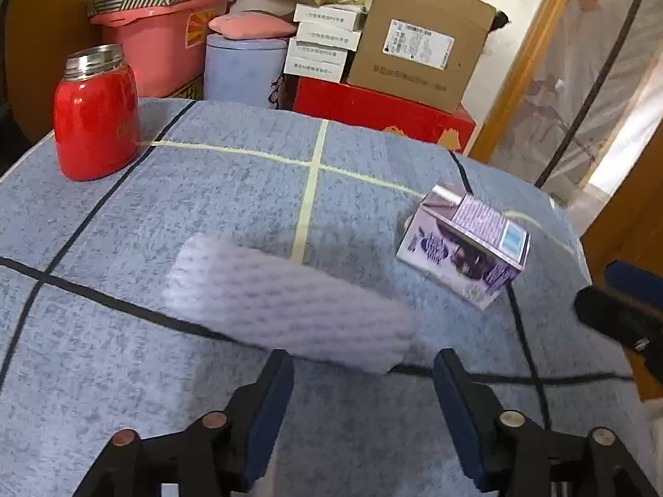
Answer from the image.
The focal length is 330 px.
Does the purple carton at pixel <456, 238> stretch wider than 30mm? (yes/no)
Yes.

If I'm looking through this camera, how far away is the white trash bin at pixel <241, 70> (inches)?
Somewhere near 20.8in.

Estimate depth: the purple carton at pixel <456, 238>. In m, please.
Estimated at 0.183m.

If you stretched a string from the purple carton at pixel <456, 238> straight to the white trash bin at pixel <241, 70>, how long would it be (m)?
They're about 0.597m apart.

